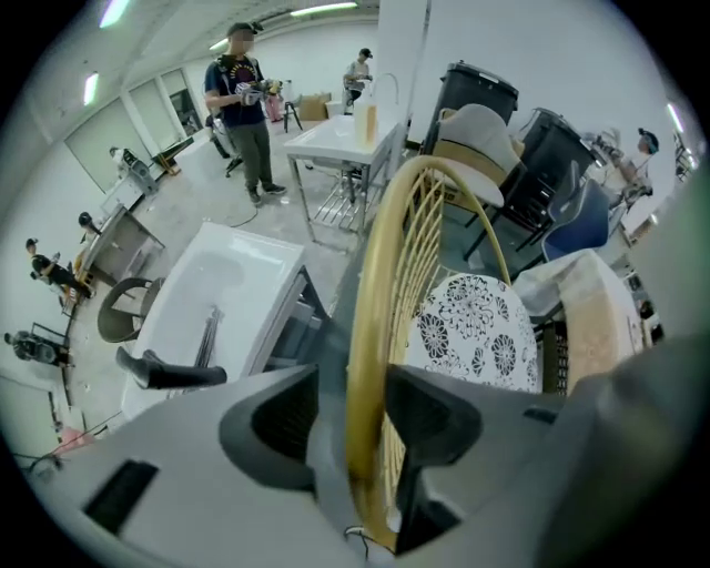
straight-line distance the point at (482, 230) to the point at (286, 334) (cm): 157.0
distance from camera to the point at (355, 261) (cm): 95.0
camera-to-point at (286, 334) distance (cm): 78.5
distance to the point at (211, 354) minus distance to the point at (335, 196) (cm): -109.9
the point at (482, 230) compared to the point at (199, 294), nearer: point at (199, 294)
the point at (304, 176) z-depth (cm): 167.3
